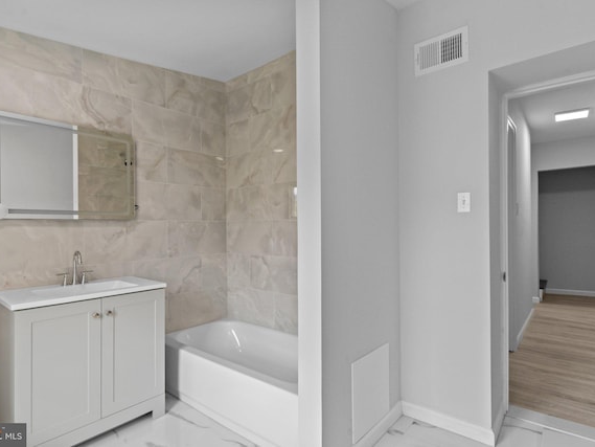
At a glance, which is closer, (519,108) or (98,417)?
(98,417)

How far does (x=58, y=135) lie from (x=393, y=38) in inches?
89.6

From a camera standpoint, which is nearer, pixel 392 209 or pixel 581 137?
pixel 392 209

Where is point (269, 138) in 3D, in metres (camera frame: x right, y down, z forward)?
(-0.24, -0.71, 3.07)

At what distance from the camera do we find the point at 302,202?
1765 mm

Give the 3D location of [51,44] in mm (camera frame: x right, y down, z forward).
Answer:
(-1634, -1188, 2388)

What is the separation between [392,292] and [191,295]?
5.77 ft

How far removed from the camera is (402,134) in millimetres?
2353

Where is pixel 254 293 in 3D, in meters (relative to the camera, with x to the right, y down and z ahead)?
(-0.38, 0.62, 3.23)

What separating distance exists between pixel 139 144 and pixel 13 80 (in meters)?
0.85

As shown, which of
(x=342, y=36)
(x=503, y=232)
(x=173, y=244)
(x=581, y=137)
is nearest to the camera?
(x=342, y=36)

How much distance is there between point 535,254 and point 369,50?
448cm

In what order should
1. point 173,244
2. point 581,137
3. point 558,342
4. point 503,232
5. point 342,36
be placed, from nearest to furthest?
point 342,36, point 503,232, point 173,244, point 558,342, point 581,137

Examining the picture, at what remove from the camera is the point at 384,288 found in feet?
7.21

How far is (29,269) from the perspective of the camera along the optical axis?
230 centimetres

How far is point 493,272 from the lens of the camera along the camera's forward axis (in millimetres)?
2063

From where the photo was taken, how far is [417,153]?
2.28 meters

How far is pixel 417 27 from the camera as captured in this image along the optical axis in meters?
2.27

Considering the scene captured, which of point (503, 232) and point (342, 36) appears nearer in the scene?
point (342, 36)

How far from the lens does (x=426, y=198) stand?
225 centimetres

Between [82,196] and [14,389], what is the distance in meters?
1.24

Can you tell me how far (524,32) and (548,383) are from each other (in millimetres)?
2444

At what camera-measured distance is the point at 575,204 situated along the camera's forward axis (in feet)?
20.6
